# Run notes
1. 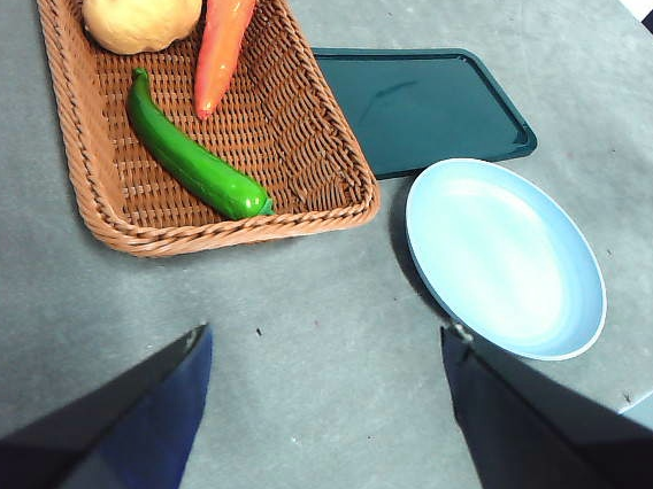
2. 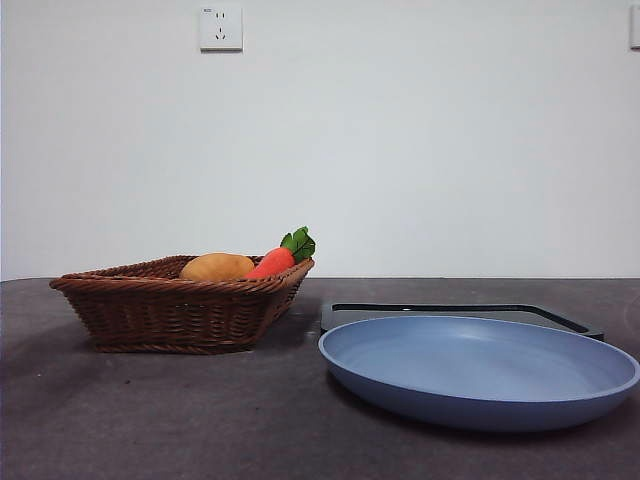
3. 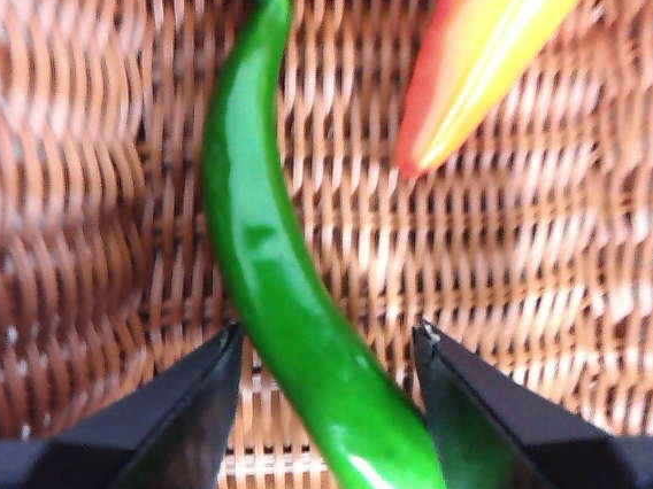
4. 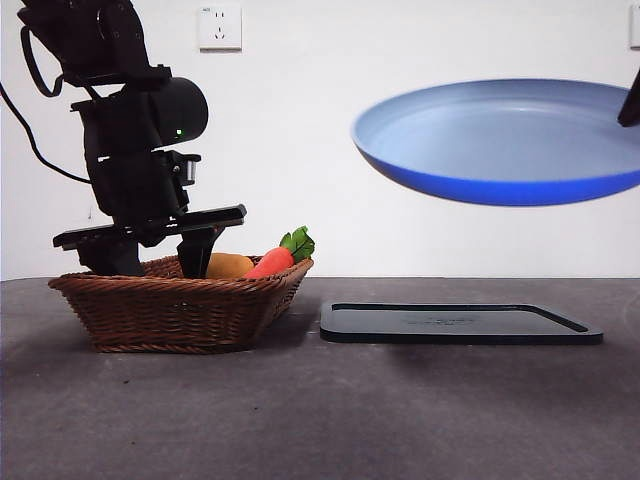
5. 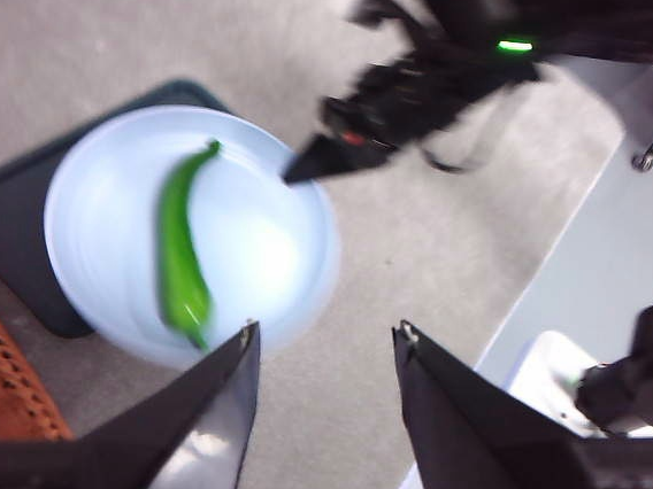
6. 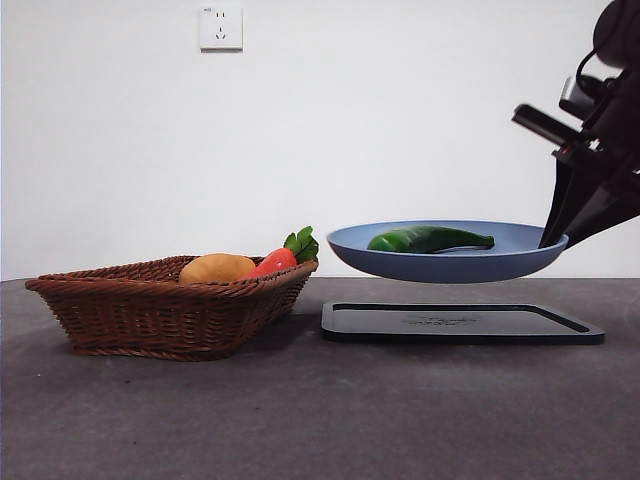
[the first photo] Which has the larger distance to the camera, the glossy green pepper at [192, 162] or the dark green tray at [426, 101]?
The dark green tray is further.
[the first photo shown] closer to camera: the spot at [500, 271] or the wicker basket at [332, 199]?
The wicker basket at [332, 199] sits closer.
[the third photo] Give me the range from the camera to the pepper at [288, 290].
About 12.2 centimetres.
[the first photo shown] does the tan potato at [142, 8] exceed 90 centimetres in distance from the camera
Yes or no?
no
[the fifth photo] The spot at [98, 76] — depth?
Estimated at 52.9 centimetres.
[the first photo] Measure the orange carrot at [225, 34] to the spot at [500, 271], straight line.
It's about 30.5 centimetres.
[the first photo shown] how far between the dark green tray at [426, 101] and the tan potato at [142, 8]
29.4 centimetres
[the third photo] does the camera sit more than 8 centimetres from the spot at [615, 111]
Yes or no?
yes
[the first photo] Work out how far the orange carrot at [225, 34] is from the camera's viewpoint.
Somewhere near 41.3 centimetres.
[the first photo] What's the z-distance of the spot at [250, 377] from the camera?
32.6 centimetres or so.
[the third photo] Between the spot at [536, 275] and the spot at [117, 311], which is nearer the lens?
The spot at [117, 311], by the look of it.
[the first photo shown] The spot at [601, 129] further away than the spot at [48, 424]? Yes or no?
yes
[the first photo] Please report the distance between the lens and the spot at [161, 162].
About 36.6 centimetres from the camera.
